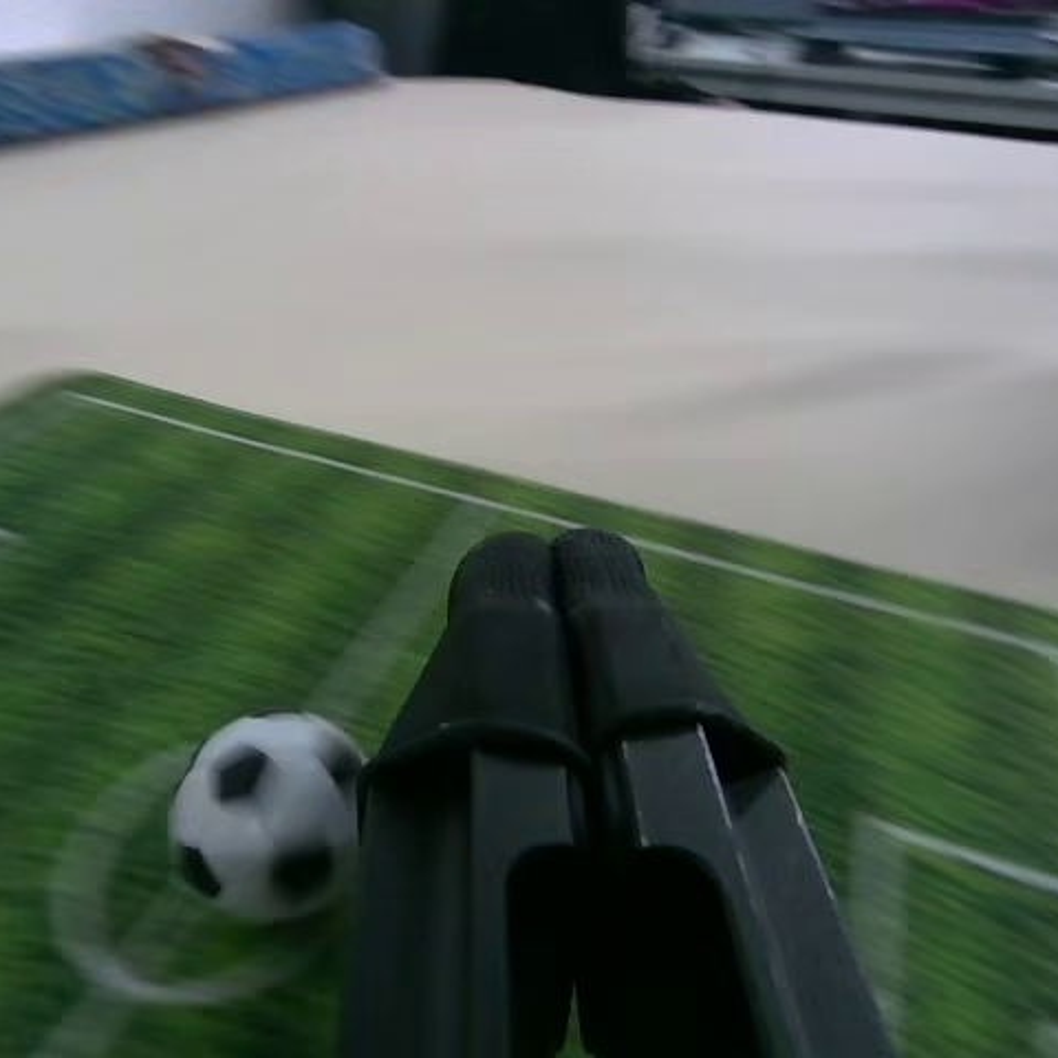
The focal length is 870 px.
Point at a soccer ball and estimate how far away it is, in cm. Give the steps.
Pixel: (265, 814)
Edge pixels: (255, 920), (272, 715)
Span in the image = √((272 − 255)² + (920 − 715)²) = 206 px
Physical span ≈ 2.3 cm
Distance from the camera = focal length × physical span ÷ span in the image = 870 × 2.3 ÷ 206 = 9.7 cm
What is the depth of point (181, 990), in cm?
9.7
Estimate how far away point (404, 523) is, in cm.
17.6
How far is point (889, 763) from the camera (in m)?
0.13
